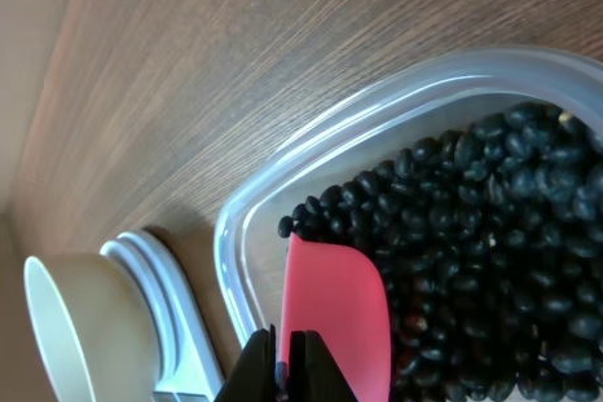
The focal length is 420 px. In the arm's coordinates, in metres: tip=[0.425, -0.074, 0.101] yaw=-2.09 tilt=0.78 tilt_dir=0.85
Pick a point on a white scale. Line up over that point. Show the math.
White scale: at (186, 387)
Spot straight below the gripper: (457, 241)
Offset right in the image ≈ -0.223 m
Offset up in the image ≈ -0.208 m
Image right, in the arm's axes = (cos(yaw), sin(yaw)) = (cos(-2.09), sin(-2.09)) = (-0.496, -0.868)
Image up, in the arm's axes = (-sin(yaw), cos(yaw)) = (0.868, -0.496)
Move = offset right * image right + offset up * image up = -0.223 * (-0.496, -0.868) + (-0.208) * (0.868, -0.496) = (-0.070, 0.297) m
Target = tip + move = (0.425, -0.074) + (-0.070, 0.297) = (0.355, 0.223) m
Length of the move = sqrt((-0.070)^2 + 0.297^2) = 0.305 m
Lined up to begin with (within 0.02 m)? 0.305 >= 0.02, so no
